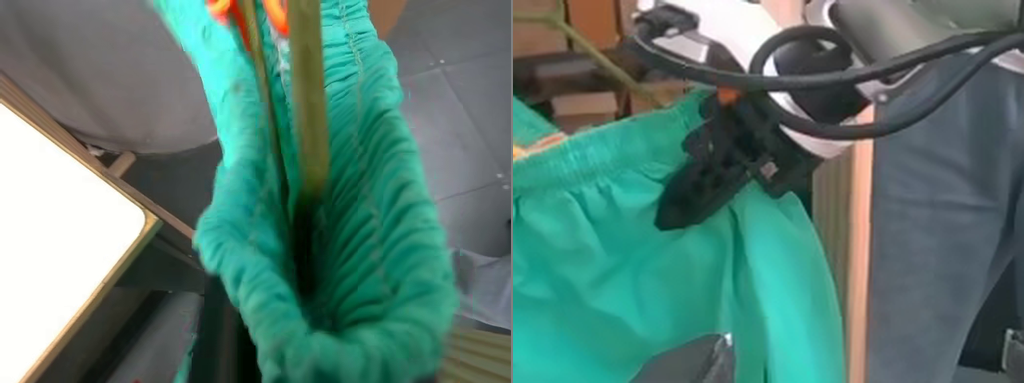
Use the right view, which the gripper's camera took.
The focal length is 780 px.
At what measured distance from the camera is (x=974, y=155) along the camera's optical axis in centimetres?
75.1

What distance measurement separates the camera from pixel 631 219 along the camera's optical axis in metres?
0.44

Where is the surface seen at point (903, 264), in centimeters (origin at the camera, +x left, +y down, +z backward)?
(-14.1, 7.7, -79.9)

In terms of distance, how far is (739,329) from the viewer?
1.435 ft

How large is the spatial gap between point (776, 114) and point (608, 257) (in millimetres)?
154

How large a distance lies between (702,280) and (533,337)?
0.393 ft

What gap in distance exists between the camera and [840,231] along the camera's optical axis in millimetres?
525

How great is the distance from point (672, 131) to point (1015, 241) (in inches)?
19.46

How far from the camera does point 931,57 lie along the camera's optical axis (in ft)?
0.99

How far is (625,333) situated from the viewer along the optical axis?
1.525 ft

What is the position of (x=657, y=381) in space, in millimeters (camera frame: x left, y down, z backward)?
(12, 21, -84)

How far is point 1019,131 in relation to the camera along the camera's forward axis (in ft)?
2.40

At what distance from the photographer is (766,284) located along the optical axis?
0.41 m

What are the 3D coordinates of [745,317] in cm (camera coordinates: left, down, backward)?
(1.3, 7.2, -43.1)

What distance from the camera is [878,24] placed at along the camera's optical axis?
0.34 m

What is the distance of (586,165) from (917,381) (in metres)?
0.55
